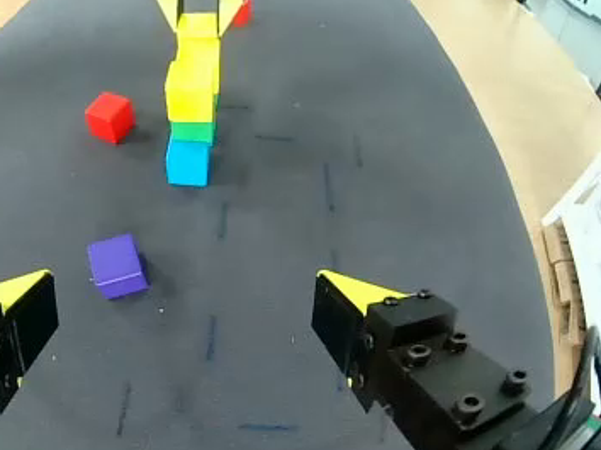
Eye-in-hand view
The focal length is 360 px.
Point (196, 126) has a depth from the camera of 9.2 in.
The distance from the camera to point (9, 416) comes out to 6.0 in.
The depth of point (430, 118) is 14.2 in.
Relative to the camera, point (158, 275) sits at a depth of 9.0 in.
Point (9, 416) and point (430, 118) sit about 17.7 in from each other.
Comparing point (376, 80) with point (131, 435), the nearer to the camera is point (131, 435).
Looking through the camera, point (311, 405) is about 8.1 in away.
